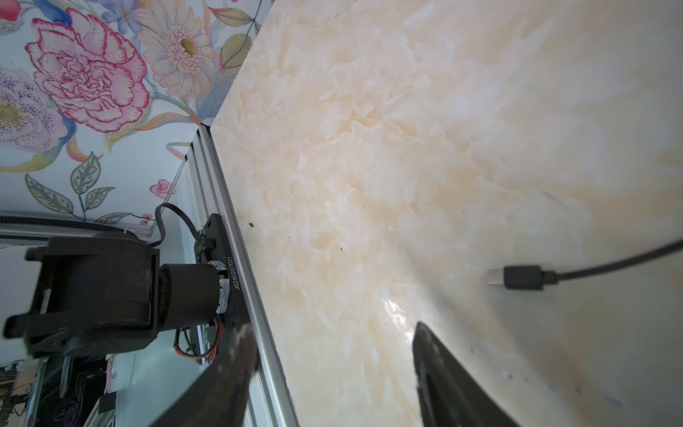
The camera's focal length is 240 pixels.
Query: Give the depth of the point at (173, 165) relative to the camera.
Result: About 48.3 cm.
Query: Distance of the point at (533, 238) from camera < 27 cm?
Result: Yes.
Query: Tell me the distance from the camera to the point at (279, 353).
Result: About 21.3 cm.
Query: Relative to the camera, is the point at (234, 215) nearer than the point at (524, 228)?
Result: No.
